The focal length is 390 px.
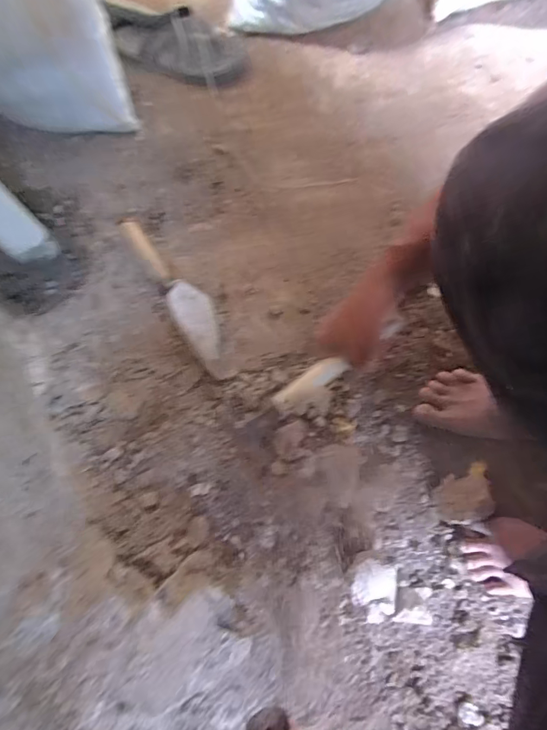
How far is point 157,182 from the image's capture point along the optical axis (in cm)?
68.8

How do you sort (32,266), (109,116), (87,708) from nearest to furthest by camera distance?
(87,708) → (32,266) → (109,116)

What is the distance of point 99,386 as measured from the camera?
0.561 metres

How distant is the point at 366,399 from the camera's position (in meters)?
0.597

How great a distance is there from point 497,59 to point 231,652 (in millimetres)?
1045

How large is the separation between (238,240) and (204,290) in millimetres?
111

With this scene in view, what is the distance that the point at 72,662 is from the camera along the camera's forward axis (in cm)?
35.3

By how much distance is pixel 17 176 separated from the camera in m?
0.652

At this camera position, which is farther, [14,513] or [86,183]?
[86,183]

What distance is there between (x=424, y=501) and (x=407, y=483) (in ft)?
0.107

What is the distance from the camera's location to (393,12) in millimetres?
744

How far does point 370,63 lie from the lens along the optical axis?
74.4 cm

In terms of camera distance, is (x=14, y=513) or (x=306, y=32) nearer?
(x=14, y=513)

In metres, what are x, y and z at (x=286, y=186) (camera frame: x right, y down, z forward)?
(0.023, -0.311, 0.685)

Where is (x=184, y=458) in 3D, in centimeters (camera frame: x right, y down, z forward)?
(-12.4, 13.0, 55.3)

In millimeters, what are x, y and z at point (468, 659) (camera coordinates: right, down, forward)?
(249, 377, 505)

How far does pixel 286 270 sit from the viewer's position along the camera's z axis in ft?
2.100

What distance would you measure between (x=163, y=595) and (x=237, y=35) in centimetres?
92.1

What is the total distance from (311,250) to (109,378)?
37.2cm

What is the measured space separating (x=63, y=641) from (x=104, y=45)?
0.816 m

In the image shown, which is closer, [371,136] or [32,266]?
[32,266]

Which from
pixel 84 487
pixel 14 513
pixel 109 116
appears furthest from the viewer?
pixel 109 116

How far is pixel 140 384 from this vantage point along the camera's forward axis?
573 mm
